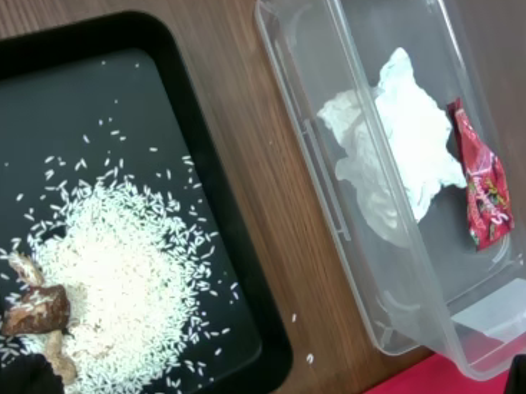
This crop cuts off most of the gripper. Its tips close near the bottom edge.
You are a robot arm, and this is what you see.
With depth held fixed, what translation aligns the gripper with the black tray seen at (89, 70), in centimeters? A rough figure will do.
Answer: 13 cm left, then 2 cm up
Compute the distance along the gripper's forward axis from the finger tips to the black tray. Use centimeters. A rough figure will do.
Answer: 26 cm
